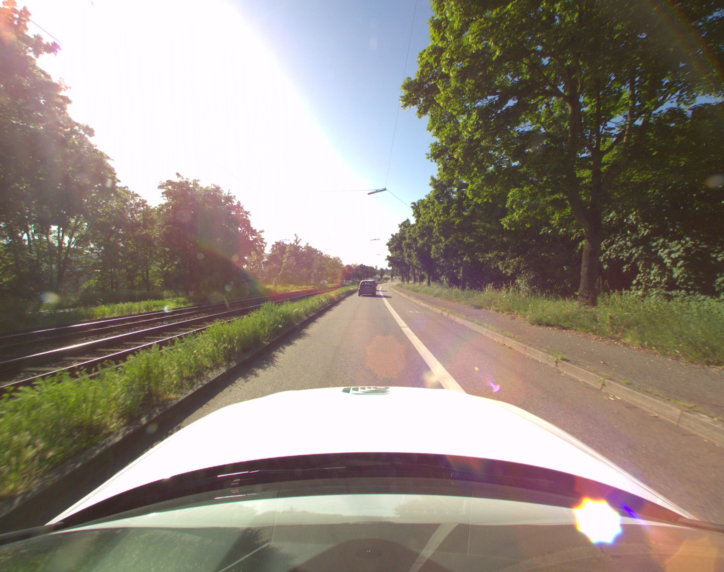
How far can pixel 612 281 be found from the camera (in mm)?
11966

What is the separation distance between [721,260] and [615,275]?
330 cm

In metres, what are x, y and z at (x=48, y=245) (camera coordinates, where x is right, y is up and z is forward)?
(-24.68, 3.17, 22.79)

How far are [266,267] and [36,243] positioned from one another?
44.4 meters

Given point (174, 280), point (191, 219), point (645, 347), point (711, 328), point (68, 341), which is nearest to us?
point (711, 328)

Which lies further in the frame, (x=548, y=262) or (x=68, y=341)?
(x=548, y=262)

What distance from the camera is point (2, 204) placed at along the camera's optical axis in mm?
11842

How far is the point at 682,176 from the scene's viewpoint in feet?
27.9

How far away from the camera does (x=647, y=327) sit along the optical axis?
618 cm

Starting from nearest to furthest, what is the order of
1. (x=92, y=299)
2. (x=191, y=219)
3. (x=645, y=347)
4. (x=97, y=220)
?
(x=645, y=347) → (x=92, y=299) → (x=97, y=220) → (x=191, y=219)

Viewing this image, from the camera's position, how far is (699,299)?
9.02 meters

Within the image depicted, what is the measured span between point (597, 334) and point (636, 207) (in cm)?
662

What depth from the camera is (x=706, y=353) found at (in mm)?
4775

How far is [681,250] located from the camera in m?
9.10

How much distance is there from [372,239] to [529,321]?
39350 millimetres

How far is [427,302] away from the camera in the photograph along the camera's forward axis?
18.0 meters

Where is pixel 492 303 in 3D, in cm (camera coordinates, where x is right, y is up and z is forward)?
(552, -72, 1219)

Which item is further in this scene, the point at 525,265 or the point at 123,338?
the point at 525,265

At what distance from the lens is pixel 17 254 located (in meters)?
20.5

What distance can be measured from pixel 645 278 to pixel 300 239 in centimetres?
5971

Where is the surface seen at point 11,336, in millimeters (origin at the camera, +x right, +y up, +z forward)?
(-8966, -1268, 7480)

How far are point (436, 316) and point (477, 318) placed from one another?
2257 millimetres

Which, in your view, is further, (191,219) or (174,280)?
(174,280)
